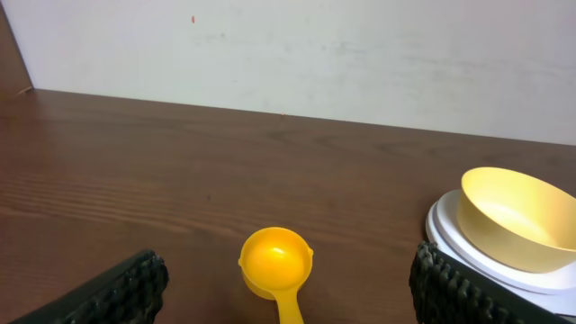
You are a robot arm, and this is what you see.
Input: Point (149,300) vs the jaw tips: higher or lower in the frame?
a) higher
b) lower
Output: b
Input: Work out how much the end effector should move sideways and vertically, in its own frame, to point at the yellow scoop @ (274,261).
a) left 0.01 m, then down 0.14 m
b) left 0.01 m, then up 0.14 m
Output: a
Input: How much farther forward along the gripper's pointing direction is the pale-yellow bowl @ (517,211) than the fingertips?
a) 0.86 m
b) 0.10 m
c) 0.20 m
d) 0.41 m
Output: c
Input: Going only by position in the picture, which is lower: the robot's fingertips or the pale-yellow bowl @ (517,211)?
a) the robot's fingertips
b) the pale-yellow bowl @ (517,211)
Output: a
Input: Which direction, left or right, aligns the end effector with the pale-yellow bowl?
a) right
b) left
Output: a
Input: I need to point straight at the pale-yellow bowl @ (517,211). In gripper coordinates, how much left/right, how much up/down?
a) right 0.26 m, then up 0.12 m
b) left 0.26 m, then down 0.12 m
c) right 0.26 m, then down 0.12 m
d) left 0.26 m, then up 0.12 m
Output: c
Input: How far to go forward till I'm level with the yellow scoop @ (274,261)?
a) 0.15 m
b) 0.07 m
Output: a
